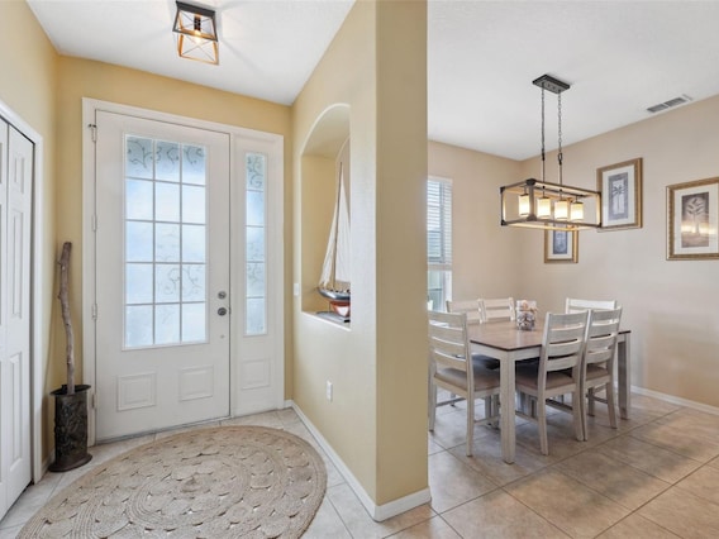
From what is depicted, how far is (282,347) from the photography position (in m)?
3.17

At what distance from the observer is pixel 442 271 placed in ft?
13.9

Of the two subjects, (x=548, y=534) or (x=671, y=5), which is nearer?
(x=548, y=534)

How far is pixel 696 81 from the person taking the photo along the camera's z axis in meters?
2.81

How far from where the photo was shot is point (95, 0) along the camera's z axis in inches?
79.0

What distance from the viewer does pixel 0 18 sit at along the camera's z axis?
175 cm

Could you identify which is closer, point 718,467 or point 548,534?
point 548,534

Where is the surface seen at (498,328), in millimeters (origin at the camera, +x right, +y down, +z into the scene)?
(1214, 515, 2997)

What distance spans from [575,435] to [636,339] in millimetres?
1707

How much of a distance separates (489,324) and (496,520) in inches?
70.3

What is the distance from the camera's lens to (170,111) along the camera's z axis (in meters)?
2.78

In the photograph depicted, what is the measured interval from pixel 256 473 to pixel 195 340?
1211mm

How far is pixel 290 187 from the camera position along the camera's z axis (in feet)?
10.5

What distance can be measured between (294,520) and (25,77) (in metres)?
2.85

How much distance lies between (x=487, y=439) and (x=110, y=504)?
2.42 meters

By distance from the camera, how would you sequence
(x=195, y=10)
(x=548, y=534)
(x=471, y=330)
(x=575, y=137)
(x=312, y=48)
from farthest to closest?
1. (x=575, y=137)
2. (x=471, y=330)
3. (x=312, y=48)
4. (x=195, y=10)
5. (x=548, y=534)

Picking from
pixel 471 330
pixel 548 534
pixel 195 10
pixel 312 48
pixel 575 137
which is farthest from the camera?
pixel 575 137

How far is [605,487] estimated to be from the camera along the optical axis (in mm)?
1974

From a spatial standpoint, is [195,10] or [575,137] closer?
[195,10]

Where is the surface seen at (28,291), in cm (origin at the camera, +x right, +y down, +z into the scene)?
(-197, 13, 209)

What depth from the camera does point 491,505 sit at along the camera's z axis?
6.05 feet

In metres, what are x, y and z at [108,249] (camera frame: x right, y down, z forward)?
(-1.86, -0.15, 2.59)

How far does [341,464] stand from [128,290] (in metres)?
2.02
